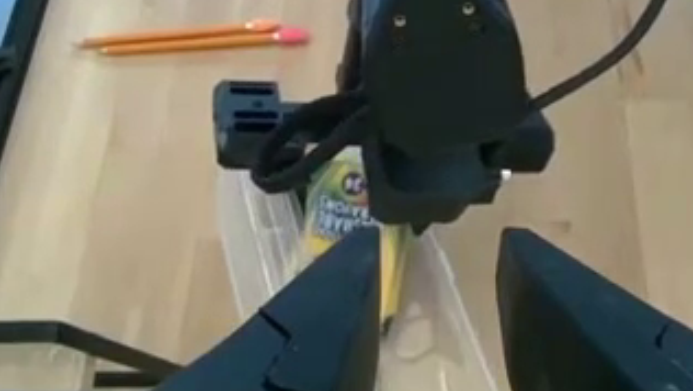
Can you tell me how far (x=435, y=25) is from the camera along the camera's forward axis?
260 millimetres

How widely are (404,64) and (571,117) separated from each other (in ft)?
1.01

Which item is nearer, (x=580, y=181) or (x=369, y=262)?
(x=369, y=262)

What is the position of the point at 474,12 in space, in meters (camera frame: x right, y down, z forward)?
(0.048, -0.068, 0.256)

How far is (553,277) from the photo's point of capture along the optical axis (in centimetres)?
8.5

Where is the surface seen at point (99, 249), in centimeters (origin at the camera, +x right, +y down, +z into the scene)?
(-19.5, 4.1, 57.6)

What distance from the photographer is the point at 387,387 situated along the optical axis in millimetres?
490

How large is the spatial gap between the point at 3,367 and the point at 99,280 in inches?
7.04

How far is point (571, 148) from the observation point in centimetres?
52.9

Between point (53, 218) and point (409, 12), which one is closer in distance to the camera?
point (409, 12)

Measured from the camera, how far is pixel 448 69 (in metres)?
0.27

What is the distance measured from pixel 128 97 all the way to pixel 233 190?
143mm

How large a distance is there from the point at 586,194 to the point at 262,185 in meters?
0.26

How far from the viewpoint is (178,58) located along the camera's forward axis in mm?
637

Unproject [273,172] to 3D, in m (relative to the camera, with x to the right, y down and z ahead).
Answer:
(-0.037, -0.012, 0.367)

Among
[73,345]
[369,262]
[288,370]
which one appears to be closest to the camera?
[288,370]

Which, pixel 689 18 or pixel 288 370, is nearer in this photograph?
pixel 288 370

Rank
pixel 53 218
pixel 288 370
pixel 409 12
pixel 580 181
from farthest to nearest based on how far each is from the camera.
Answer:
pixel 53 218 > pixel 580 181 > pixel 409 12 > pixel 288 370

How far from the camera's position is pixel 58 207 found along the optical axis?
1.964ft

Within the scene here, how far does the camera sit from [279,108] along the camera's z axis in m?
0.36

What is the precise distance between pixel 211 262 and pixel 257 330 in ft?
1.60

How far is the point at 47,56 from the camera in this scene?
667 mm

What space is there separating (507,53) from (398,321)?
0.28 meters
